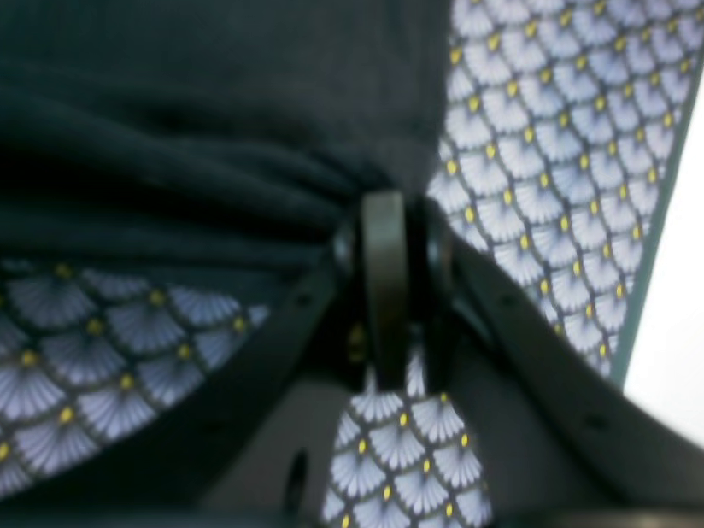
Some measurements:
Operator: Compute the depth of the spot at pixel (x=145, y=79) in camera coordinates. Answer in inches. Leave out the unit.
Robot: 8.3
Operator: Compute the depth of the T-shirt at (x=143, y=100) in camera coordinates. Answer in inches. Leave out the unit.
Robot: 8.3
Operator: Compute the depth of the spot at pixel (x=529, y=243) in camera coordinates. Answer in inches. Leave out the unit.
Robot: 10.5
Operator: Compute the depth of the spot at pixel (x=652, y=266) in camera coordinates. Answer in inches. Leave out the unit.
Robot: 11.3
